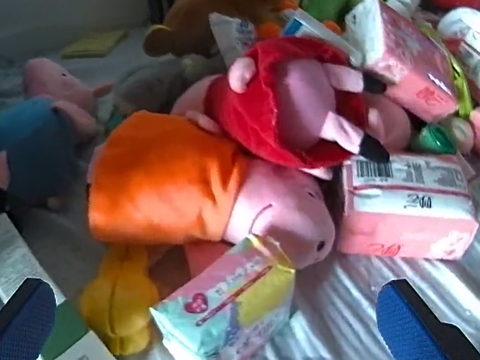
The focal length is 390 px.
> Please work out how wide the orange dress near (166, 182) is. Use millimeters. Format: JSON
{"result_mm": 103}
> How far do you reckon the box near (409, 205) is from the orange dress near (166, 182)? Use millimeters. Format: JSON
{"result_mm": 182}
